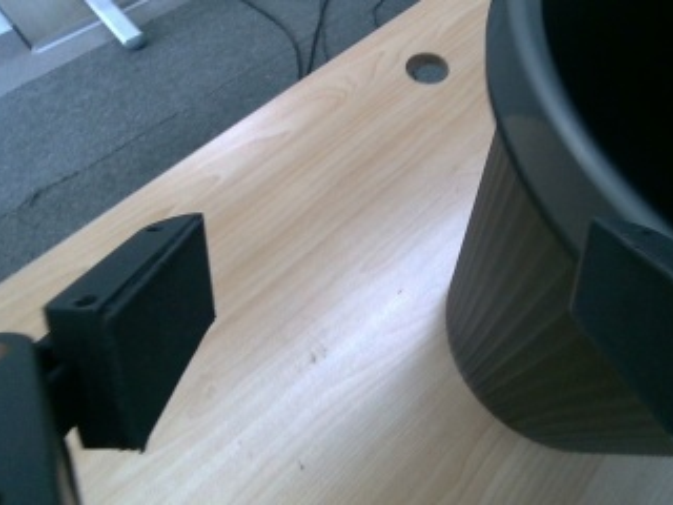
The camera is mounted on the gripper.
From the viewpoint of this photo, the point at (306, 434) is 13.6 in away.
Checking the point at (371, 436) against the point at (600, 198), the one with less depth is the point at (600, 198).
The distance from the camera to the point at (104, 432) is 2.9 in.
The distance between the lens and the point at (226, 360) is 14.8 in.
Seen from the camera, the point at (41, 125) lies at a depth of 53.0 in.
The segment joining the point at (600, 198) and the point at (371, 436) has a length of 11.0 in.
